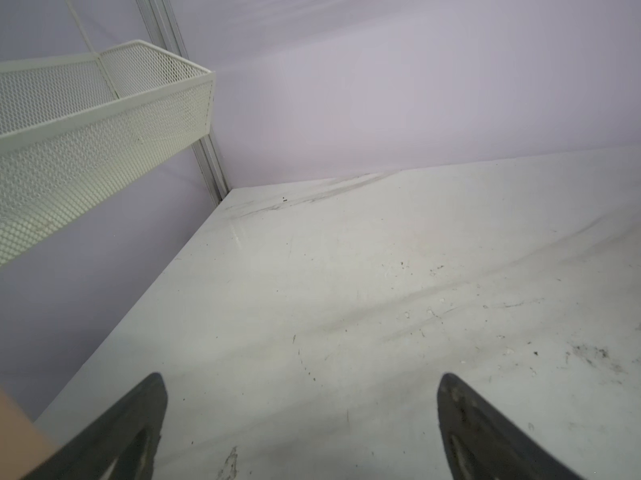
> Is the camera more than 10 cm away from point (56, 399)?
Yes.
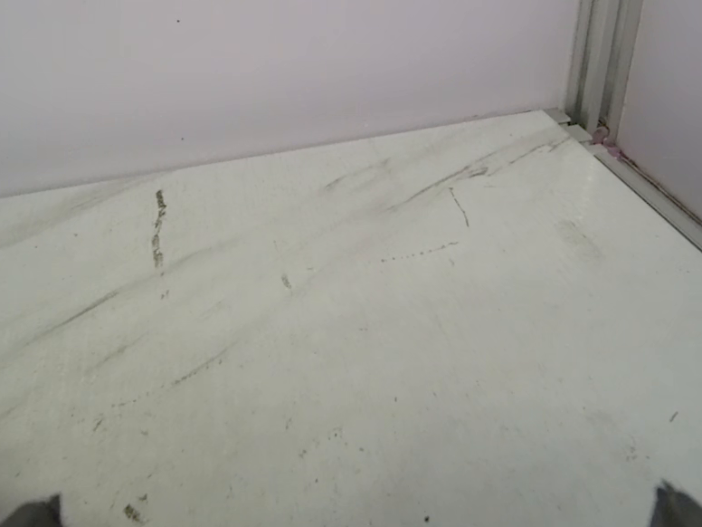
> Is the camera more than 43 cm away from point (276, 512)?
No.
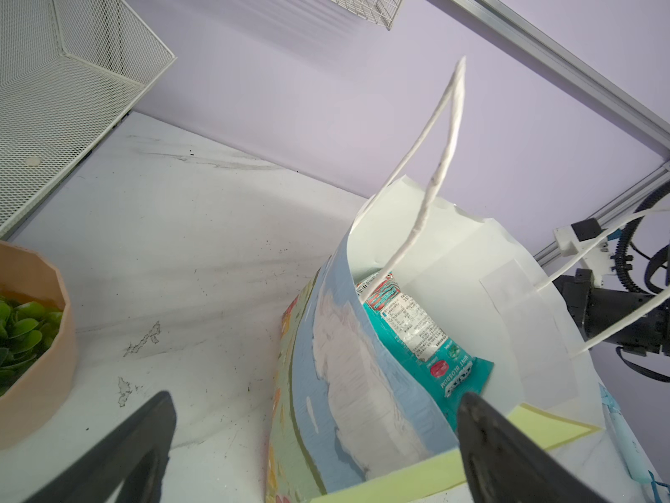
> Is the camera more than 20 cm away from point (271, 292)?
Yes.
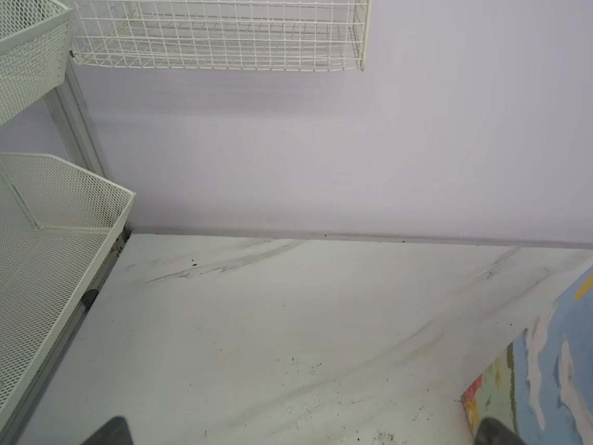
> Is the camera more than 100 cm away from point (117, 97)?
No.
